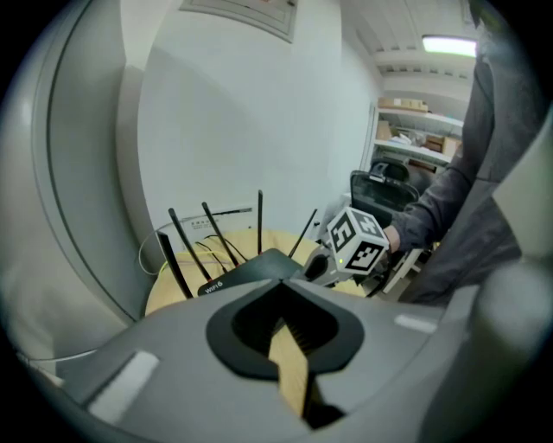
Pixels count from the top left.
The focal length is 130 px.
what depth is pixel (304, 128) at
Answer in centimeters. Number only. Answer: 55.0
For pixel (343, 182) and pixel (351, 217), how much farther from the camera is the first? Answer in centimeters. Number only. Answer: 114.1
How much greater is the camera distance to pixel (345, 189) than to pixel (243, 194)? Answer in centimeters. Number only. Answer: 88.2
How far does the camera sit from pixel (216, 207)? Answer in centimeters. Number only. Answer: 48.2
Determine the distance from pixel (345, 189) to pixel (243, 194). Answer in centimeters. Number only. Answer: 130.3
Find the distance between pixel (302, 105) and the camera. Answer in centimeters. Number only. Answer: 48.9
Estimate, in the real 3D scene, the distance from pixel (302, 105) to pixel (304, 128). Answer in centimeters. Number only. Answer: 10.9
